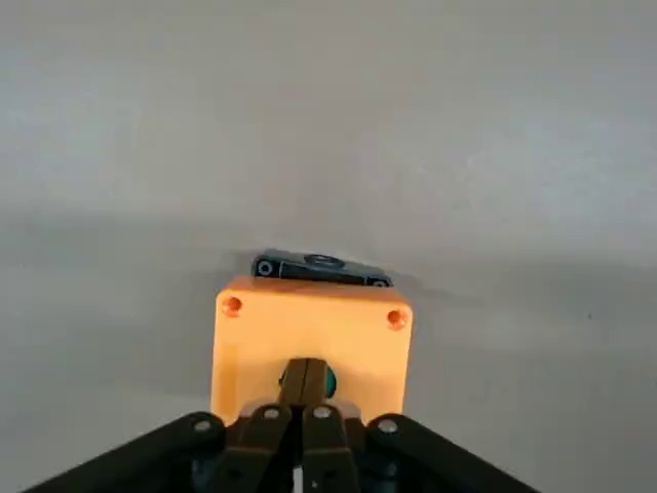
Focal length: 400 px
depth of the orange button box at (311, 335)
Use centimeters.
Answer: 15.4cm
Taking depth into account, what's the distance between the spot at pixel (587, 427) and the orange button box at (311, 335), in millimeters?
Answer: 207mm
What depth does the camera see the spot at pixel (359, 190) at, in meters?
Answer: 0.224m
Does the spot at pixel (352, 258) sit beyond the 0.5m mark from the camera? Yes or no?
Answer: No
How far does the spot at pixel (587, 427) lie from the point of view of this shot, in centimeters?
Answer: 24.7cm
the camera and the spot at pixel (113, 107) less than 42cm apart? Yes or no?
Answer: Yes
